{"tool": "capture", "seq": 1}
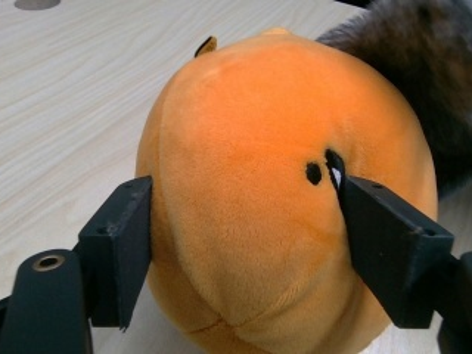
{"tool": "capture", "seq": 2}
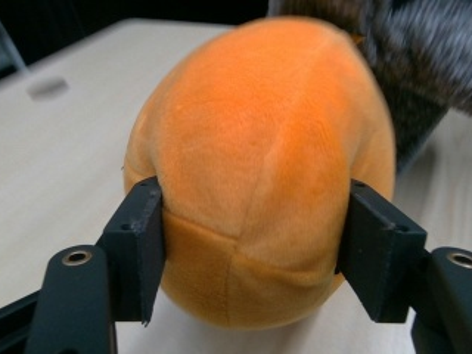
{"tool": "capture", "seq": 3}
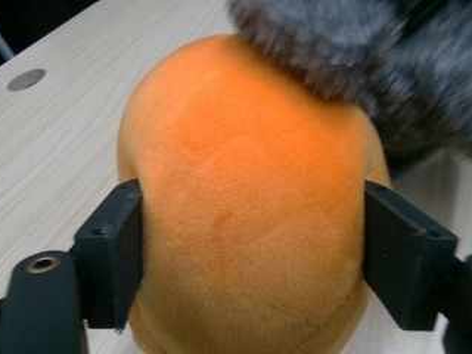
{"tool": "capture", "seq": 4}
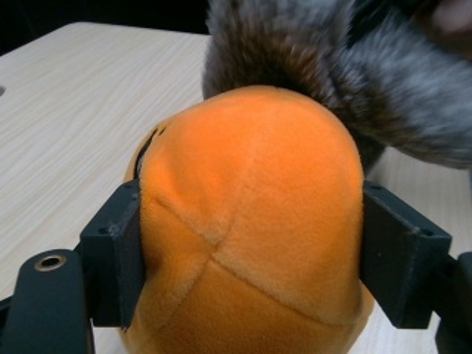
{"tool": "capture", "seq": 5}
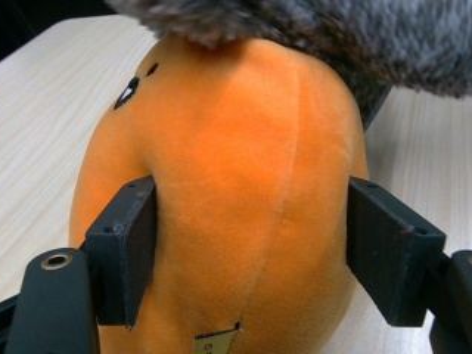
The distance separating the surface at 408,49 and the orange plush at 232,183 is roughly 6.5 cm.
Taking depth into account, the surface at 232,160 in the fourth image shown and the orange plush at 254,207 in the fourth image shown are 1.4 cm apart.
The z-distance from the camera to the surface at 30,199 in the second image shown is 25.2 cm.
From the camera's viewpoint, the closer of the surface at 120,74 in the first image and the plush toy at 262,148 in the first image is the plush toy at 262,148 in the first image.
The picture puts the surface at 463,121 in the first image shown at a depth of 13.3 cm.
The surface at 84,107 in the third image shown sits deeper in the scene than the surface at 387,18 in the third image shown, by 22.5 cm.
